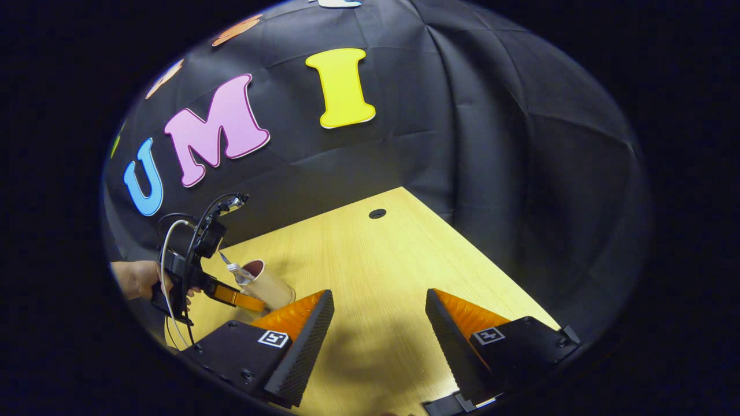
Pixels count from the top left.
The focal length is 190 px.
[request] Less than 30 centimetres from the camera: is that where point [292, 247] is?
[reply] No.
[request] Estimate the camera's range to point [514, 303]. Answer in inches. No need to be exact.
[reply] Depth: 7 inches.
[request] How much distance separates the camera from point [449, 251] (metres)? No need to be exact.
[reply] The camera is 0.33 metres from point [449, 251].
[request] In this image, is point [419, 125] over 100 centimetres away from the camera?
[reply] No.
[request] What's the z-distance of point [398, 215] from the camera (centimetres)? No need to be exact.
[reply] 50 centimetres, roughly.
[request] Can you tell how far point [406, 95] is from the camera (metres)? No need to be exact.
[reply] Somewhere near 0.45 metres.
